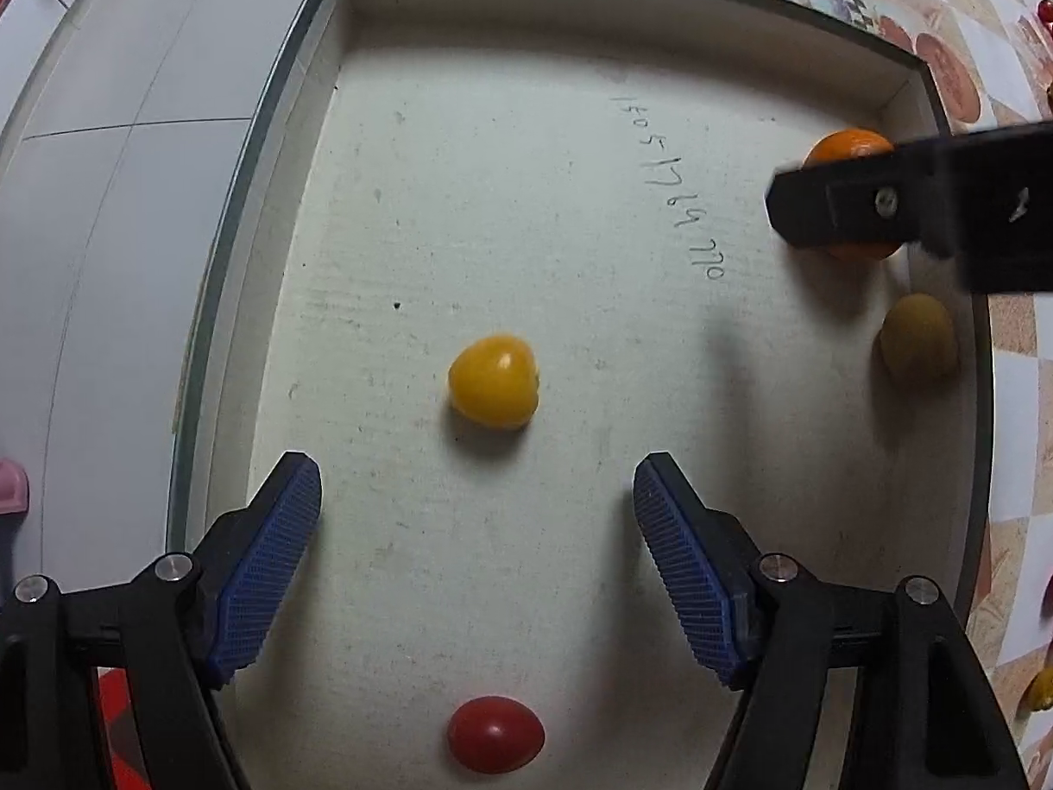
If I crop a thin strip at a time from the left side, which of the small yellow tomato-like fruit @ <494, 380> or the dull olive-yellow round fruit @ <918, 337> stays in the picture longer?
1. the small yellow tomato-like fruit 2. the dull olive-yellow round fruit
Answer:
2. the dull olive-yellow round fruit
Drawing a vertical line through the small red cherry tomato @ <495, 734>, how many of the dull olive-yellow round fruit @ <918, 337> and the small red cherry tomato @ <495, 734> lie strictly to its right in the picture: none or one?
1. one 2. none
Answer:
1. one
